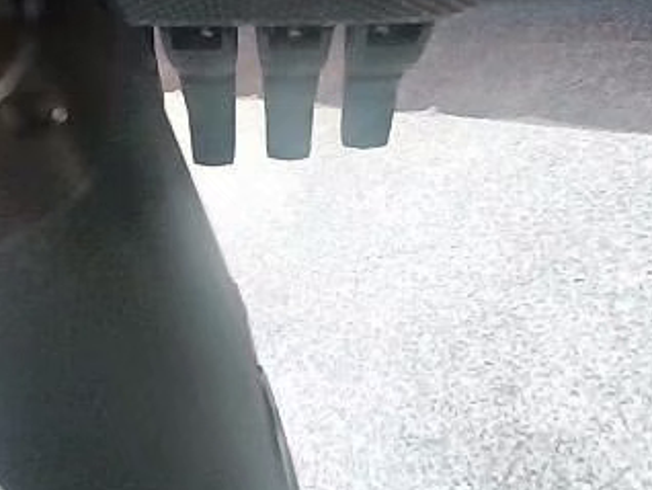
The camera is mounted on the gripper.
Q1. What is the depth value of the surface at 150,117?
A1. 6.9 cm

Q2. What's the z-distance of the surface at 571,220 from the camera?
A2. 54.1 cm

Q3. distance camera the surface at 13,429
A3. 7.5 cm

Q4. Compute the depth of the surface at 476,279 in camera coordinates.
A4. 54.9 cm

